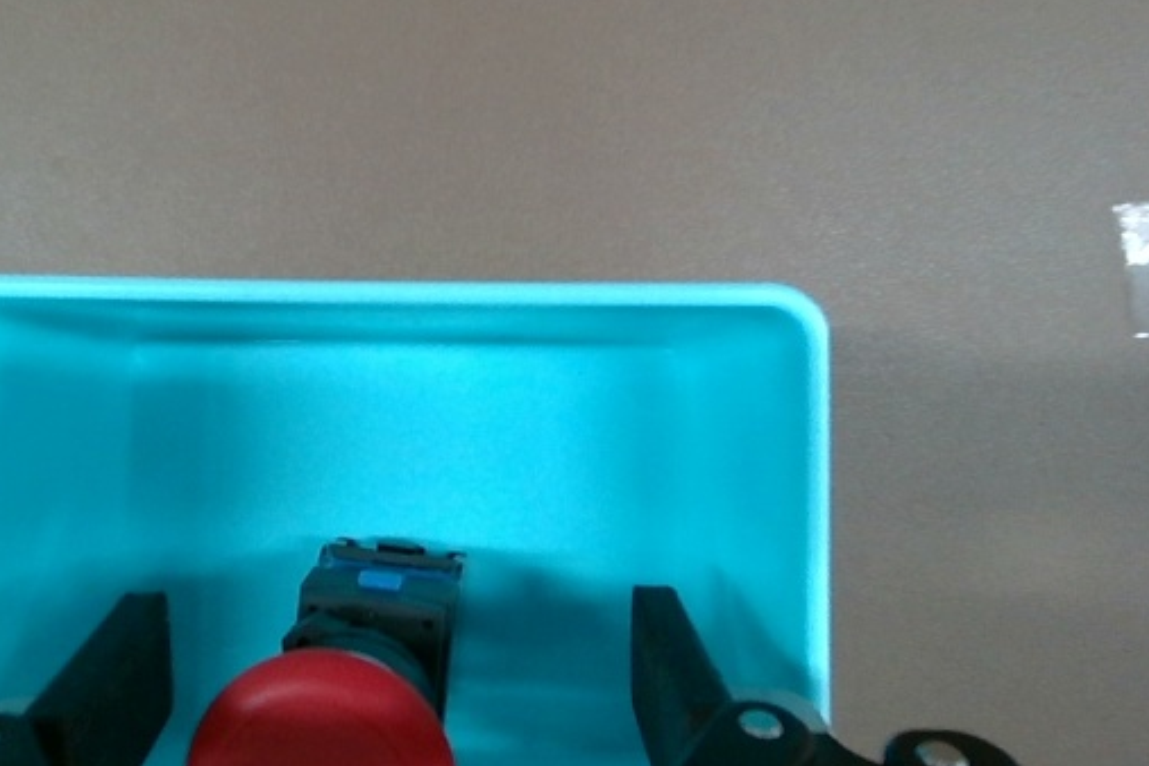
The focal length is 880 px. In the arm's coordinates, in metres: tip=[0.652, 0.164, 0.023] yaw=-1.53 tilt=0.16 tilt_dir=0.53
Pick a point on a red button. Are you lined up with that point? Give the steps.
Red button: pixel (318, 735)
Where the gripper would land: (402, 618)
Error right in the image ~ -0.005 m
Error up in the image ~ -0.001 m
Image right, in the arm's axes = (cos(yaw), sin(yaw)) = (cos(-1.53), sin(-1.53)) = (0.041, -0.999)
Image up, in the arm's axes = (-sin(yaw), cos(yaw)) = (0.999, 0.041)
Move = error right * image right + error up * image up = -0.005 * (0.041, -0.999) + (-0.001) * (0.999, 0.041) = (-0.001, 0.005) m
Goal = tip + move = (0.652, 0.164) + (-0.001, 0.005) = (0.651, 0.169) m
Length of the move = sqrt((-0.001)**2 + 0.005**2) = 0.005 m
Lined up (within 0.02 m)? 0.005 < 0.02, so yes
